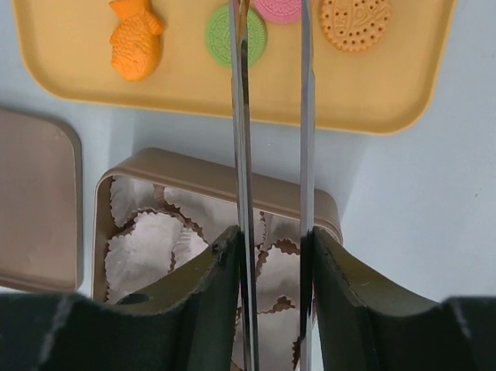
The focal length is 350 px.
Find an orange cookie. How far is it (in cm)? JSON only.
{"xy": [135, 41], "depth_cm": 24.2}
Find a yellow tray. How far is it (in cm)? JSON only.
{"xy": [374, 91], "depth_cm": 25.8}
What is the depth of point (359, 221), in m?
0.302
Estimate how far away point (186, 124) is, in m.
0.281
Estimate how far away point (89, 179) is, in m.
0.306
